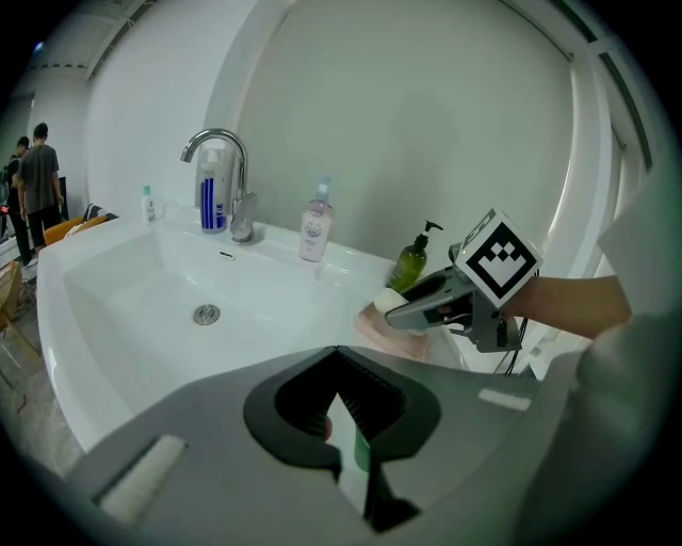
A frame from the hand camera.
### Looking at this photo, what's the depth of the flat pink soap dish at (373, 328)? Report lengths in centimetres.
Roughly 23.4 centimetres

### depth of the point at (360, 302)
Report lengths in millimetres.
Roughly 317 millimetres

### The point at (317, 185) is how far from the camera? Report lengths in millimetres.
Roughly 525 millimetres

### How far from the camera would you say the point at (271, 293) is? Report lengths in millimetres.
Roughly 359 millimetres

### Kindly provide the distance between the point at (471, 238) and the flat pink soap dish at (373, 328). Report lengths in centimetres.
Roughly 17.7 centimetres

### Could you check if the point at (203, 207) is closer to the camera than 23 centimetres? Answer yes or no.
No

